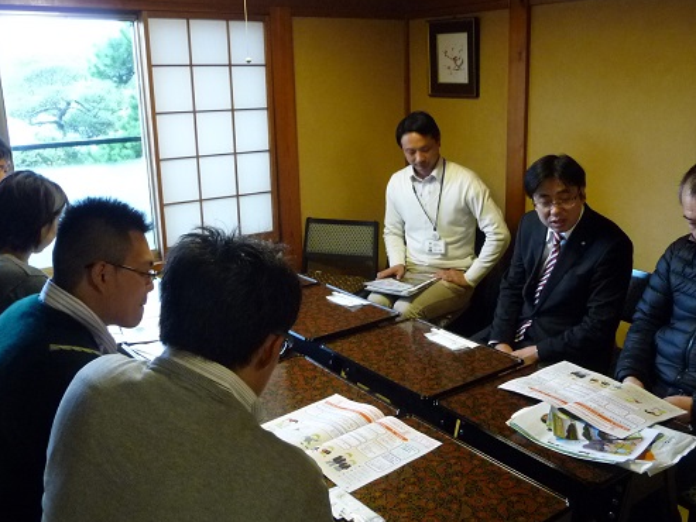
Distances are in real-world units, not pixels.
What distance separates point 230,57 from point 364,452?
3068 millimetres

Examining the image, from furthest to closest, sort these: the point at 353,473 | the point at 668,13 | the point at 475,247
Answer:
the point at 475,247 → the point at 668,13 → the point at 353,473

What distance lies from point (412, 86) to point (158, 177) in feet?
5.88

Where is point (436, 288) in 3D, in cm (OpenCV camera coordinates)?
(43, 13, 325)

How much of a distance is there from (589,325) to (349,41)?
8.80 ft

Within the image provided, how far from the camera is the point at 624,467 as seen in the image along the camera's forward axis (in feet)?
4.60

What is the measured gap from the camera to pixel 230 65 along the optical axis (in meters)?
4.00

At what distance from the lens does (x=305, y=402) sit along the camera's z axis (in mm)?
1738

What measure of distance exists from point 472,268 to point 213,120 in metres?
1.81

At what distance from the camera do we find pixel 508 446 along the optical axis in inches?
59.9

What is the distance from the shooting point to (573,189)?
232 centimetres

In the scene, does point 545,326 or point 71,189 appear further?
point 71,189

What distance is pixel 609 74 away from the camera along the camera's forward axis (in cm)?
328

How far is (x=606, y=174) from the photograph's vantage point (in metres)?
3.38

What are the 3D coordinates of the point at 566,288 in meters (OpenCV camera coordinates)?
(0.78, 0.10, 2.39)

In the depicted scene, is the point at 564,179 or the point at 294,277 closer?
the point at 294,277

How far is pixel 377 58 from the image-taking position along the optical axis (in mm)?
4417

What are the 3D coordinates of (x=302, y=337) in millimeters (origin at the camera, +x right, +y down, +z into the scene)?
(-146, 249, 2187)

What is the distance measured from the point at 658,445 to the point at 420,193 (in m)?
2.17

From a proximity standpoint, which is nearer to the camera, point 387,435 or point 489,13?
point 387,435

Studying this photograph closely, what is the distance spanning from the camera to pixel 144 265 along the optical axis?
148cm

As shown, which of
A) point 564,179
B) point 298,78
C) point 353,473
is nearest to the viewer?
point 353,473

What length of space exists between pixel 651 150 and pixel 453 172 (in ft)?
3.07
